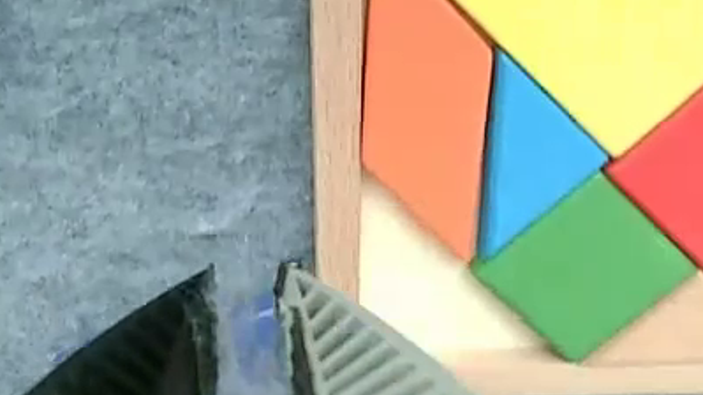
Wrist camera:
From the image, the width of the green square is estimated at 34 millimeters.
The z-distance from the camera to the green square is 175 millimeters.
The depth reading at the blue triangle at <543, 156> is 165 millimeters.
